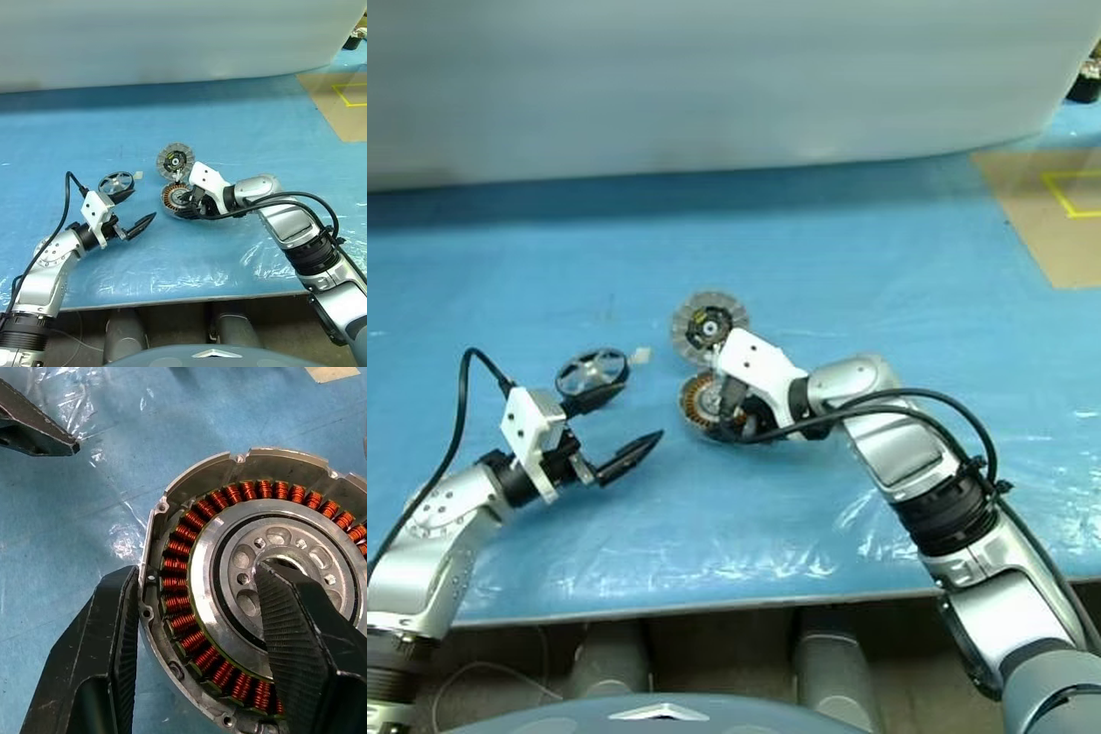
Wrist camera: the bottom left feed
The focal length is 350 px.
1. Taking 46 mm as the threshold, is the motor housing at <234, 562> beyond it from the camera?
Yes.
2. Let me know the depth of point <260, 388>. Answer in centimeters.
About 18.7 cm.
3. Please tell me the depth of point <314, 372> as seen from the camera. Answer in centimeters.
About 18.9 cm.
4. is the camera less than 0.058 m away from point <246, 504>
No.
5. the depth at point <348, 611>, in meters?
About 0.102 m.
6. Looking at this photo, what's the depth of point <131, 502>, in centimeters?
About 15.8 cm.
